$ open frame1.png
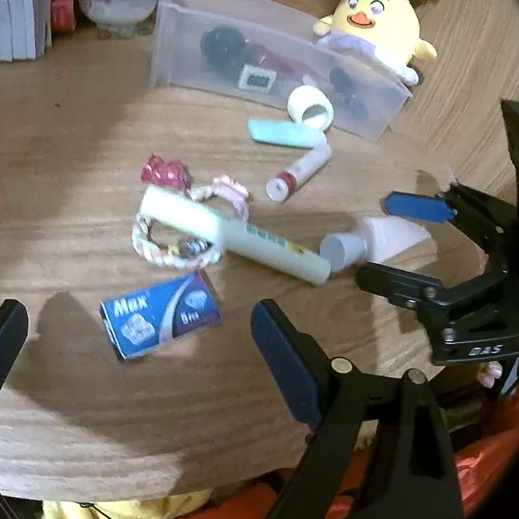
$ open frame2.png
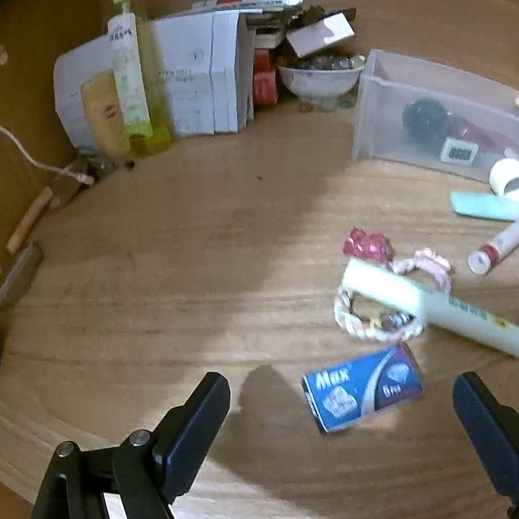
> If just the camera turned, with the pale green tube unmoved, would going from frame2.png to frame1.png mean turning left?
no
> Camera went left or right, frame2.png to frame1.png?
right
